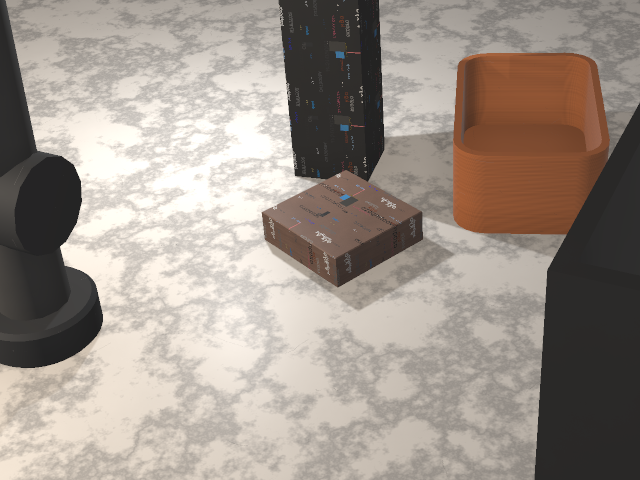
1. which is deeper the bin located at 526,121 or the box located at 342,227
bin
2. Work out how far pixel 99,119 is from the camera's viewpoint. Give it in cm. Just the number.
122.8
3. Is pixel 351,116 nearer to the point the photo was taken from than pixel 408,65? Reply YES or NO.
YES
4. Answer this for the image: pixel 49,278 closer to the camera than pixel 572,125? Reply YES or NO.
YES
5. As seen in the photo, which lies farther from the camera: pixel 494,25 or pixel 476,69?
pixel 494,25
